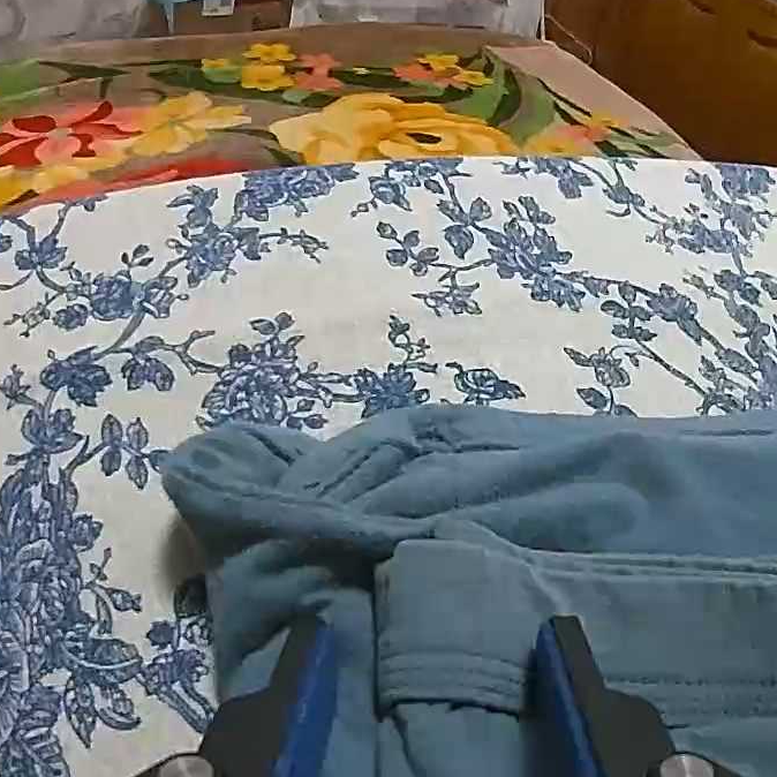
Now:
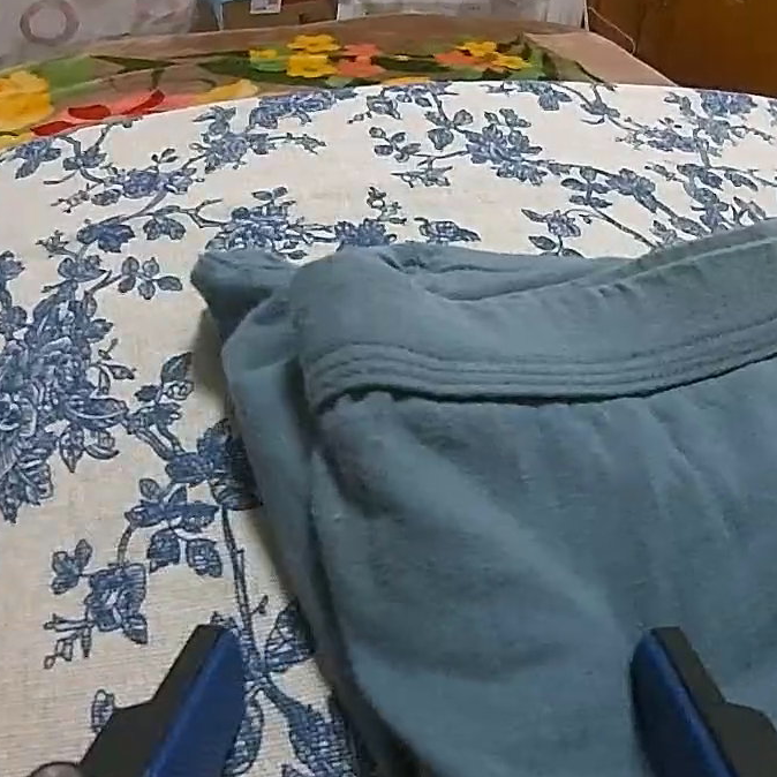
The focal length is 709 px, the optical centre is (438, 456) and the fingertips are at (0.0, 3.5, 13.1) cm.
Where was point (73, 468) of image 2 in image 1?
[88, 742]
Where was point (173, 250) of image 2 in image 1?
[162, 408]
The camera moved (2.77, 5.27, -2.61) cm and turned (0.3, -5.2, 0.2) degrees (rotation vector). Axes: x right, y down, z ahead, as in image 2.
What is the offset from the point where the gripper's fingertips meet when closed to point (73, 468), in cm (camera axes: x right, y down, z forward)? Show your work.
In image 1: (88, 742)
Lens distortion: too large to triangulate
Depth ~ 14.7 cm
Right of the camera ~ -8.4 cm
Down from the camera ~ 0.3 cm
From the fingertips = (right, down, depth) - fingertips = (-8.4, 0.3, 14.7) - (0.0, 3.5, 13.1) = (-8.4, -3.2, 1.6) cm
Would the fingertips close on that exact spot? no
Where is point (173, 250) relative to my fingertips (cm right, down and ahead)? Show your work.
In image 1: (162, 408)
Lens distortion: too large to triangulate
Depth ~ 20.1 cm
Right of the camera ~ -8.2 cm
Down from the camera ~ -6.3 cm
From the fingertips = (right, down, depth) - fingertips = (-8.2, -6.3, 20.1) - (0.0, 3.5, 13.1) = (-8.2, -9.8, 7.0) cm
Would the fingertips close on that exact spot? no
